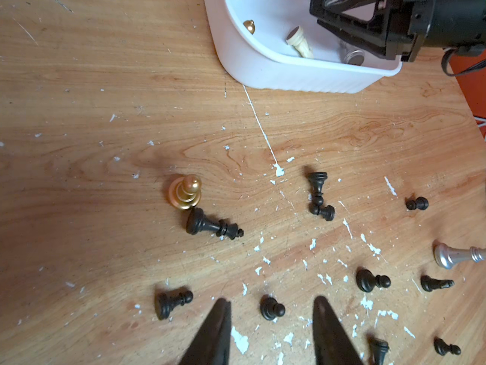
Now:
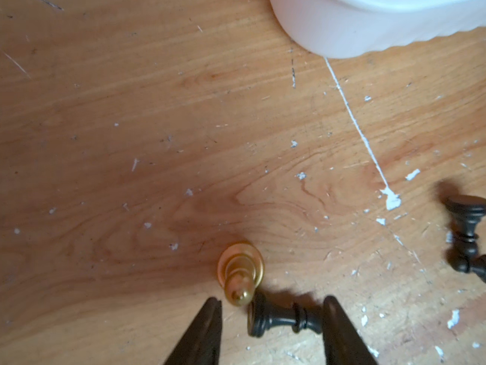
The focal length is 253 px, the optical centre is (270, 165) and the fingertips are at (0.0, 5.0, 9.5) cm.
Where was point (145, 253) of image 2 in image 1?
[112, 177]
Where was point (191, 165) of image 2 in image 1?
[154, 127]
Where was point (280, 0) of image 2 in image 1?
[223, 48]
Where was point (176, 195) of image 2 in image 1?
[142, 143]
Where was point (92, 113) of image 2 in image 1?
[84, 79]
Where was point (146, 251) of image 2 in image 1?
[114, 176]
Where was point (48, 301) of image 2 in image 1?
[19, 201]
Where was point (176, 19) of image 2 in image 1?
[154, 41]
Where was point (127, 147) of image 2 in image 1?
[108, 106]
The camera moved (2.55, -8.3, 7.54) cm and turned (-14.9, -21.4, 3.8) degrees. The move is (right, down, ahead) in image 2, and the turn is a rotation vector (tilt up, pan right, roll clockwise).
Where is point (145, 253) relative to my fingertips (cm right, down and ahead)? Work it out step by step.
Match in image 1: (112, 177)
Lens distortion: small
Without the rotation = (112, 177) rotated by (14.9, 21.4, -3.8) degrees = (220, 119)
Disparity in y = 119 − 253 = -134 px
Pixels from centre = 119 − 165 = -46 px
Depth = (focal length × move down − pixels from centre × move ahead) ÷ disparity = (253 × (-8.3) − (-46) × 7.54) ÷ (-134) = (-2099.9 − (-346.84)) ÷ (-134) = -1753.06 ÷ (-134) = 13.1 cm
Right of the camera ≈ -6.5 cm
Down from the camera ≈ 4.3 cm
From the fingertips = (right, down, depth) − fingertips = (-6.5, 4.3, 13.1) − (0.0, 5.0, 9.5) = (-6.5, -0.7, 3.6) cm
Is that point where the fingertips would close? no
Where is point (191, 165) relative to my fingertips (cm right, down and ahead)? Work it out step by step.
Match in image 1: (154, 127)
Lens distortion: small
Without the rotation = (154, 127) rotated by (14.9, 21.4, -3.8) degrees = (248, 67)
Disparity in y = 67 − 165 = -98 px
Pixels from centre = 67 − 165 = -98 px
Depth = (focal length × move down − pixels from centre × move ahead) ÷ disparity = (253 × (-8.3) − (-98) × 7.54) ÷ (-98) = (-2099.9 − (-738.92)) ÷ (-98) = -1360.98 ÷ (-98) = 13.9 cm
Right of the camera = (x − centre x) × depth ÷ focal length = (191 − 270) × 13.9 ÷ 253 = -4.3 cm
Down from the camera = (y − centre y) × depth ÷ focal length = (165 − 165) × 13.9 ÷ 253 = 0.0 cm
From the fingertips = (right, down, depth) − fingertips = (-4.3, 0.0, 13.9) − (0.0, 5.0, 9.5) = (-4.3, -5.0, 4.4) cm
Is that point where the fingertips would close? no
